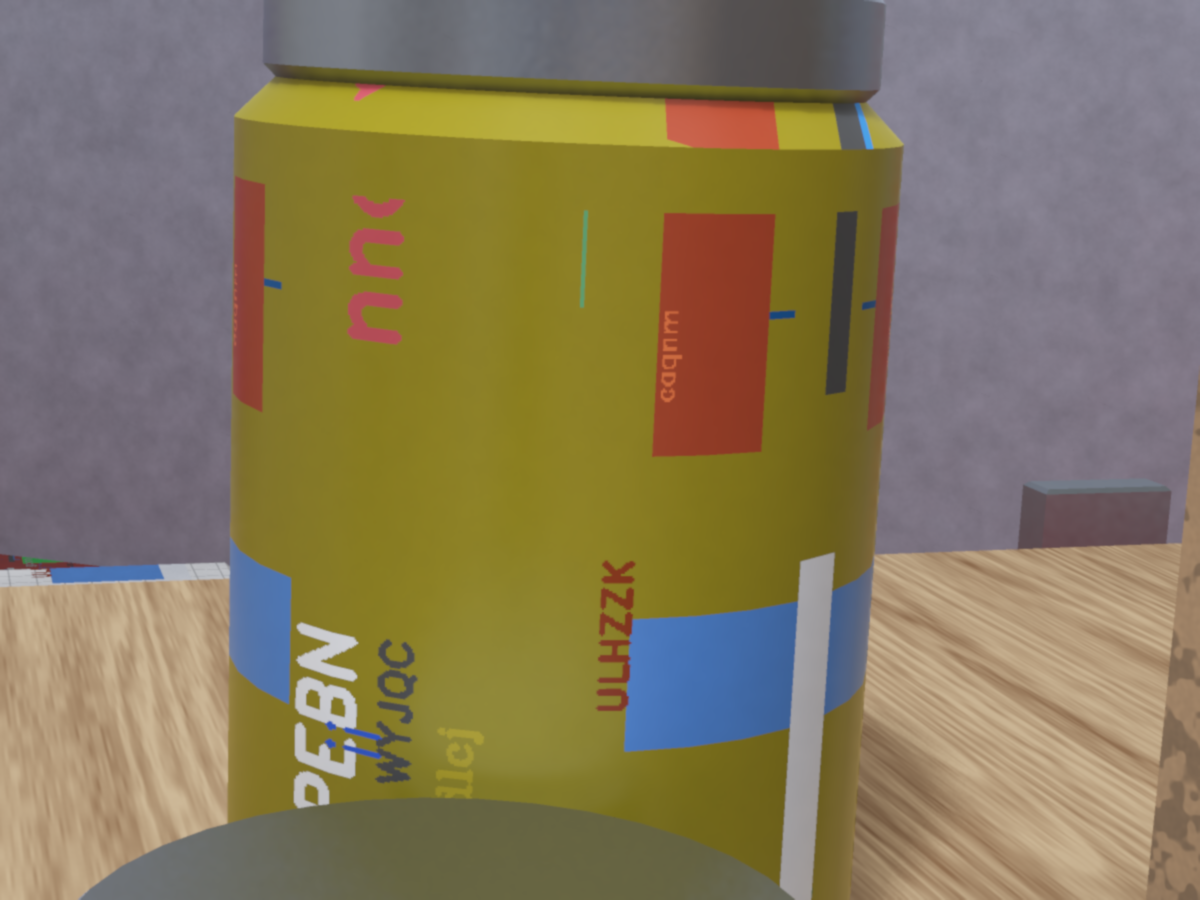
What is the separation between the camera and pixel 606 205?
0.768ft

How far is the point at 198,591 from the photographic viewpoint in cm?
45.9

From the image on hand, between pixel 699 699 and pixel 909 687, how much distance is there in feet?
0.561

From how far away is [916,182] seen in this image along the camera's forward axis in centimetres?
325.4

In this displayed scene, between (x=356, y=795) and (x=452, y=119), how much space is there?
0.084 meters

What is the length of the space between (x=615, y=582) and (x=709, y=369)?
0.028m

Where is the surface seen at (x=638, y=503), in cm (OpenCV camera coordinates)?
(0.5, 0.6, 24.2)

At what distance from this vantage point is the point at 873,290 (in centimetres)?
26.0

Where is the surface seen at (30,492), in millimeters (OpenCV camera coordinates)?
(-1057, 79, 3800)

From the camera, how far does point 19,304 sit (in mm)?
3738

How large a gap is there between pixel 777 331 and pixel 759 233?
0.040ft

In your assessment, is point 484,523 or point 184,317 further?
point 184,317

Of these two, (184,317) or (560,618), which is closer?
(560,618)

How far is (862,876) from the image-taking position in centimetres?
31.5

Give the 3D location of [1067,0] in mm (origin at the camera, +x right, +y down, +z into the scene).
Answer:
(718, -690, 3143)

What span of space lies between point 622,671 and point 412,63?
0.249ft

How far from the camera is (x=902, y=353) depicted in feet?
10.849

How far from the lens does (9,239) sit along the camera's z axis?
3.720 meters

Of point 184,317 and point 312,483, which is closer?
point 312,483

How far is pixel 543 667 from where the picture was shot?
0.244 metres
